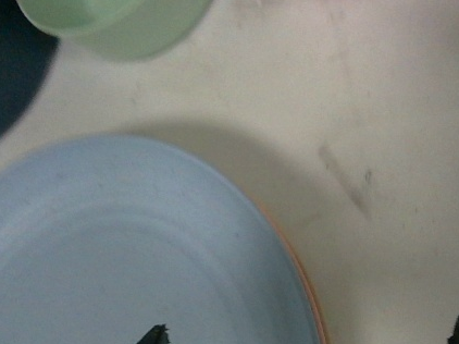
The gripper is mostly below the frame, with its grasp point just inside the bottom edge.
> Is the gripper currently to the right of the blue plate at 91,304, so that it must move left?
Yes
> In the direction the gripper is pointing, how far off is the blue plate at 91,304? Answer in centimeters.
9.6
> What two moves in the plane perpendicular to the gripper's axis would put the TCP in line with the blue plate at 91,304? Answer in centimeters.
left 9.1; down 7.3
